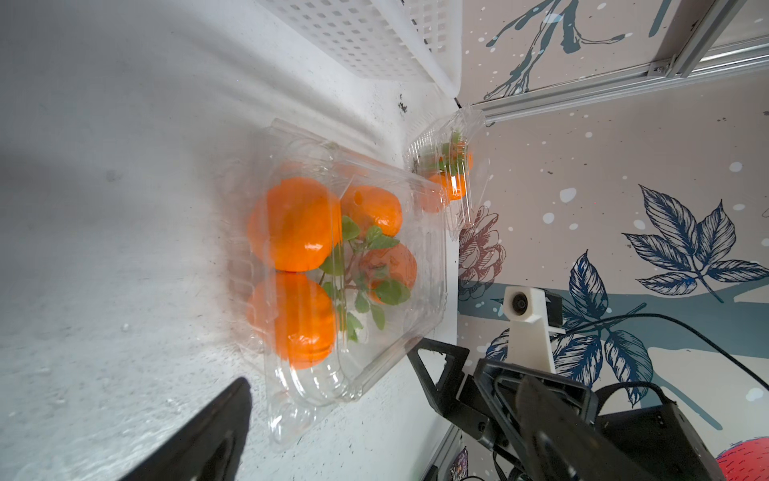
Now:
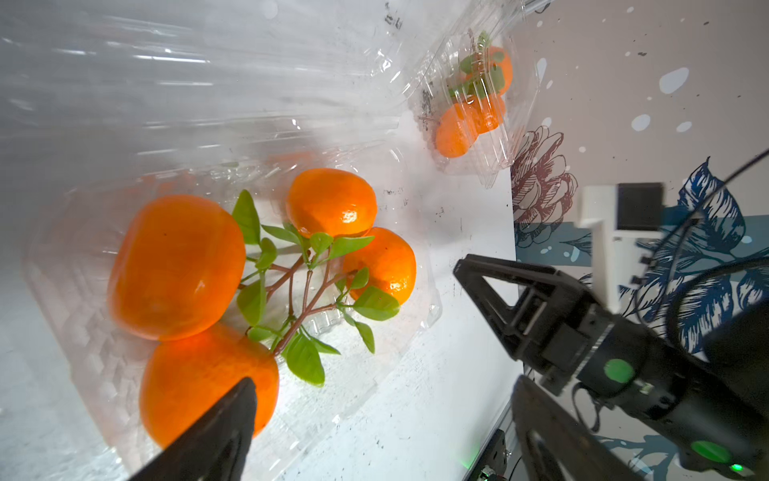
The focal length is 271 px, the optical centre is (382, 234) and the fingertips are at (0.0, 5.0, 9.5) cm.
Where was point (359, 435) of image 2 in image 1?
[339, 433]
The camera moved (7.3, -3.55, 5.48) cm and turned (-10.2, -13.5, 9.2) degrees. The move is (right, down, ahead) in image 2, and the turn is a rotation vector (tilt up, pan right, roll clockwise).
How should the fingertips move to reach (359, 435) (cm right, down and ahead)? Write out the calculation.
In image 1: (339, 433)
Lens distortion: small
Without the rotation = (339, 433) rotated by (10.2, 13.5, -9.2) degrees = (430, 366)
Shift in x = 430 - 359 = 71 px
Pixels from centre = 430 - 382 = 48 px
Depth = (focal length × move right - pixels from centre × move ahead) / shift = (271 × 7.3 - 48 × 5.48) / 71 = (1978.3 - 263.04) / 71 = 1715.26 / 71 = 24.2 cm
Right of the camera ≈ -2.1 cm
Down from the camera ≈ 16.8 cm
Offset = (right, down, depth) - fingertips = (-2.1, 16.8, 24.2) - (0.0, 5.0, 9.5) = (-2.1, 11.8, 14.7) cm
Between the fingers? no
